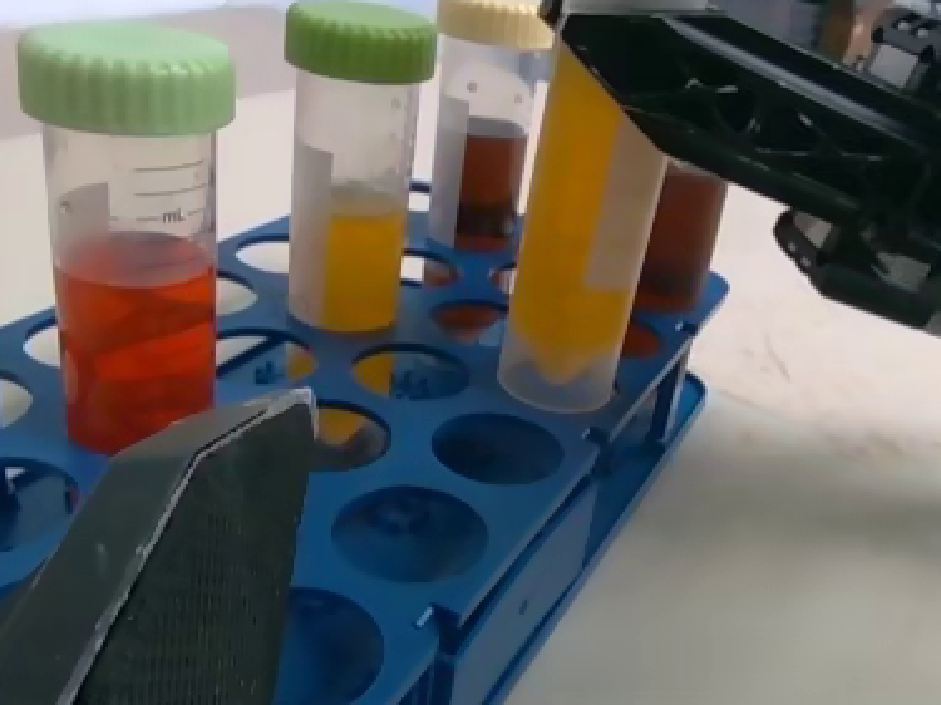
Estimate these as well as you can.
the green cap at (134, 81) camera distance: 6.1 inches.
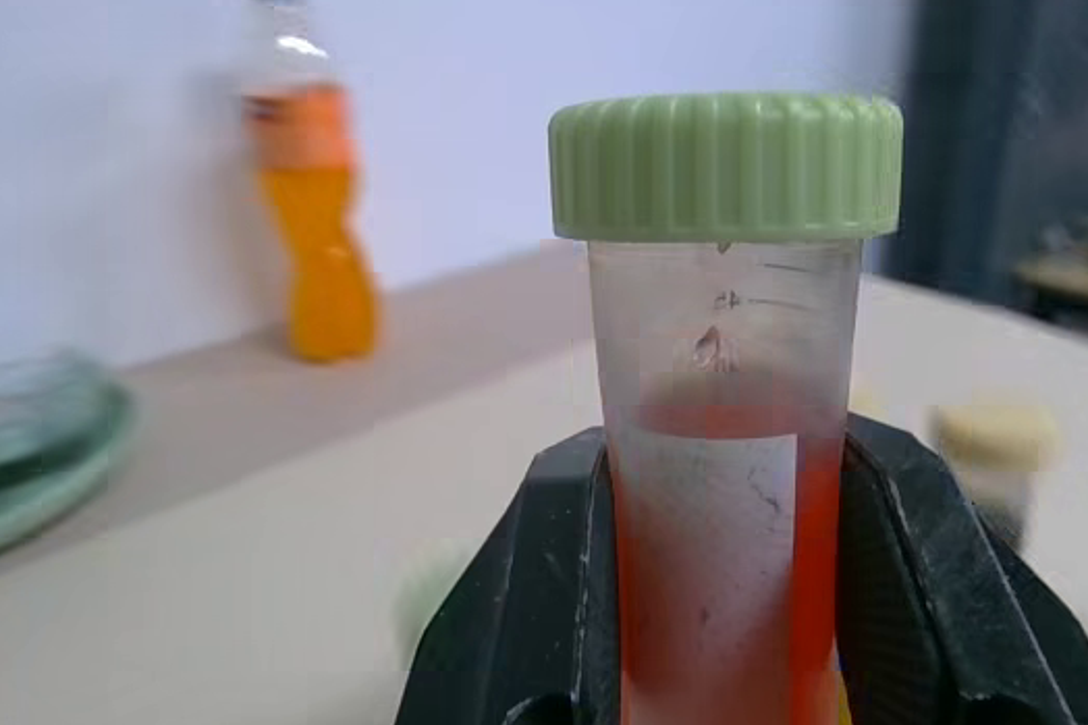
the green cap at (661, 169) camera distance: 2.8 inches.
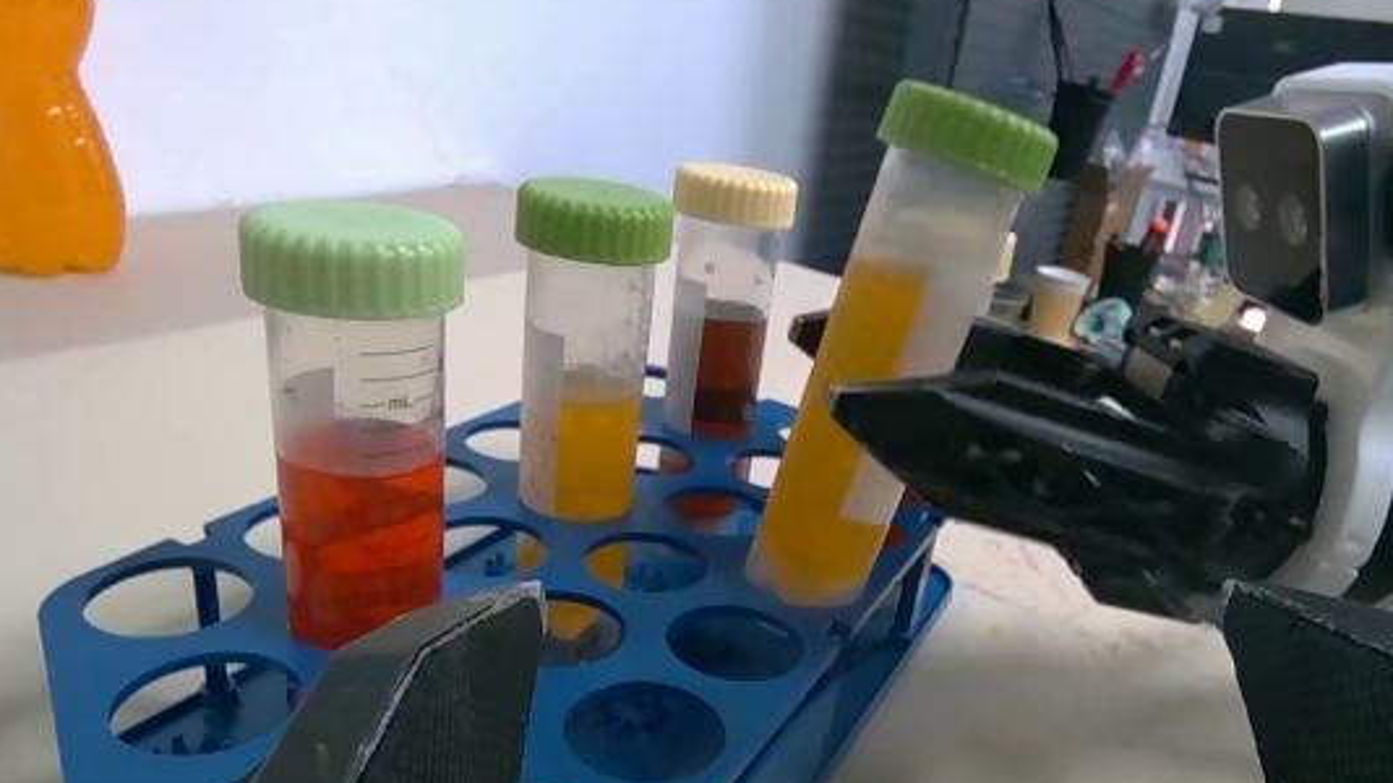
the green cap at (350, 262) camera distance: 6.1 inches.
